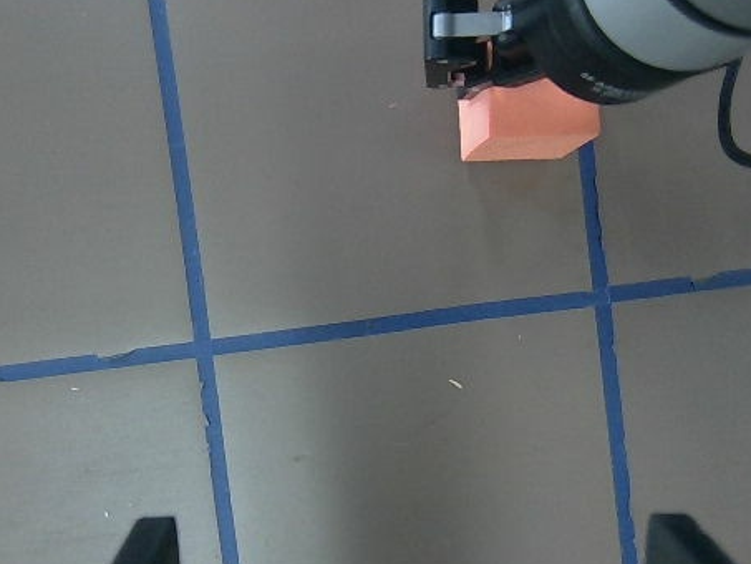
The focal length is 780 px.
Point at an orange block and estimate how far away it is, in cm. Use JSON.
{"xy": [528, 123], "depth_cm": 39.8}
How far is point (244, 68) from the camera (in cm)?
46.1
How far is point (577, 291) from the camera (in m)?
0.467
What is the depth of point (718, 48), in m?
0.224
